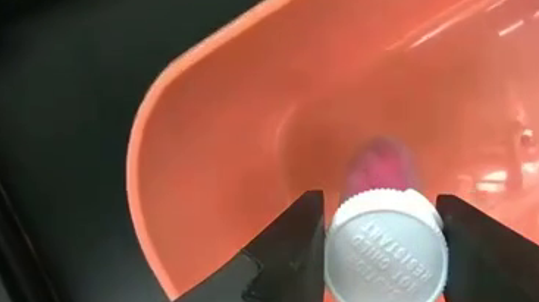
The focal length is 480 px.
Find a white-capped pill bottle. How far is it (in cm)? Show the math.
Pixel: (382, 261)
Edges: (328, 232), (442, 232)
Apparent size = 442 − 328 = 114 px
Actual size ≈ 2.2 cm
Depth = focal length × actual size ÷ apparent size = 480 × 2.2 ÷ 114 = 9.3 cm
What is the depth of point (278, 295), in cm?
6.3
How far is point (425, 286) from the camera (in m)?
0.092
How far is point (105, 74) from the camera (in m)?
0.188
